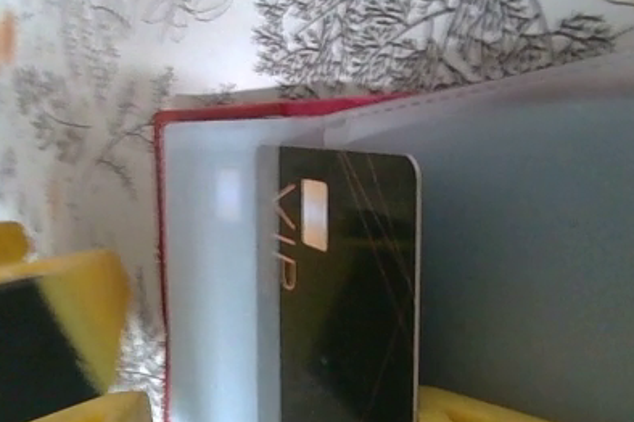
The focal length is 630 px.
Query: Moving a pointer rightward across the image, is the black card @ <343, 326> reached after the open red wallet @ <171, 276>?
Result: yes
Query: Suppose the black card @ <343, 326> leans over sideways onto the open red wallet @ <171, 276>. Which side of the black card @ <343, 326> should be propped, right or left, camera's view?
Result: left
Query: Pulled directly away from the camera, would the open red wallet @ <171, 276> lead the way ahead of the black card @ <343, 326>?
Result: yes
